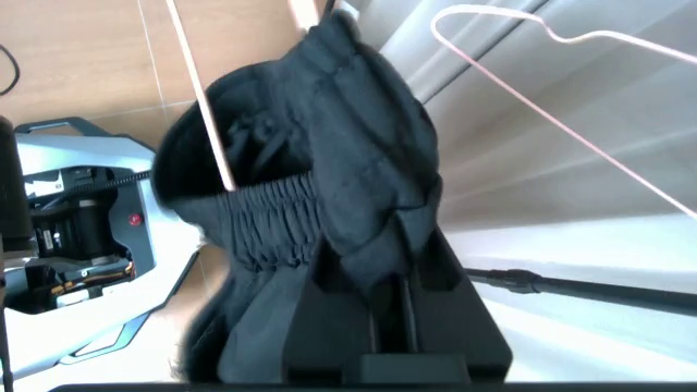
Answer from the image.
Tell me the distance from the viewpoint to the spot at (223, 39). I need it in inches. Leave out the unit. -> 51
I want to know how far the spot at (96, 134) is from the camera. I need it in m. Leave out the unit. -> 0.89
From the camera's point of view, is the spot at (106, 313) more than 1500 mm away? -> no
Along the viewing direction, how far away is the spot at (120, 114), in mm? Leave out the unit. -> 1152
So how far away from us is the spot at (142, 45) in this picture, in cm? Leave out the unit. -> 119
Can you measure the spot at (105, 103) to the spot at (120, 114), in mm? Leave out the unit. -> 56
